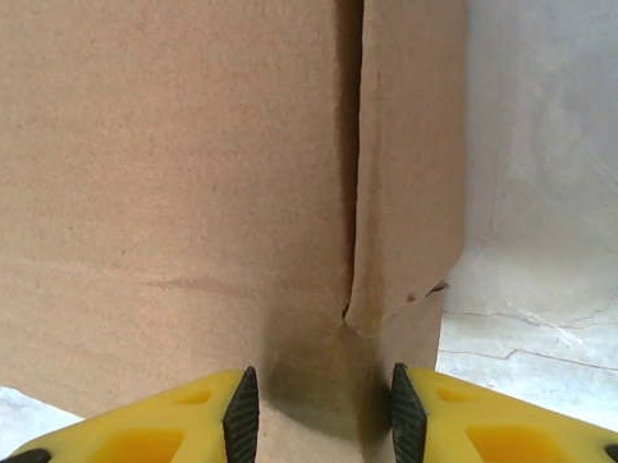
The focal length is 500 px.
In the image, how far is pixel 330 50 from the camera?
0.07 m

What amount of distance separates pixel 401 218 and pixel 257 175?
0.083 feet

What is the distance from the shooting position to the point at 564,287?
0.11 metres

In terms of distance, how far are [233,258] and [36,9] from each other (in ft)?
0.23

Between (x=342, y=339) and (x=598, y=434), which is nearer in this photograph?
(x=598, y=434)

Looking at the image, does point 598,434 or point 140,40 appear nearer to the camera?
point 598,434

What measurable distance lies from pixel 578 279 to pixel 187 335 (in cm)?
8.6

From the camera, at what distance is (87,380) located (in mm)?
142

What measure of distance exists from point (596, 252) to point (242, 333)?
3.03 inches

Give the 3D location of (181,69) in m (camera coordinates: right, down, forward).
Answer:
(-0.023, -0.029, 0.089)

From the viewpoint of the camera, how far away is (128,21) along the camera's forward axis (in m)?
0.09

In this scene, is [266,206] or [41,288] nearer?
[266,206]

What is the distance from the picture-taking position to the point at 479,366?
0.416ft

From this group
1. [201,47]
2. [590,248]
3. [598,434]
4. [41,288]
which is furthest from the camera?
[41,288]

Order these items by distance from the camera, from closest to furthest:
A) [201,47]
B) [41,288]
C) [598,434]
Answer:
[598,434], [201,47], [41,288]

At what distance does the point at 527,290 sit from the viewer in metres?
0.12

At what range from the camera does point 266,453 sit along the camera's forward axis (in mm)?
111

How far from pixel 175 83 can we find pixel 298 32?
27mm

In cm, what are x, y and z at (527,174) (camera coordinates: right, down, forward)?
(4.9, -1.3, 11.1)

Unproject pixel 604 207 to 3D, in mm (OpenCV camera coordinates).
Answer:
(62, -5, 104)

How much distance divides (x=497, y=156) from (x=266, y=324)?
0.209ft

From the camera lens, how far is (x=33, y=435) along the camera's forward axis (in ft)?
0.84

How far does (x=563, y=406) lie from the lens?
11.8 centimetres
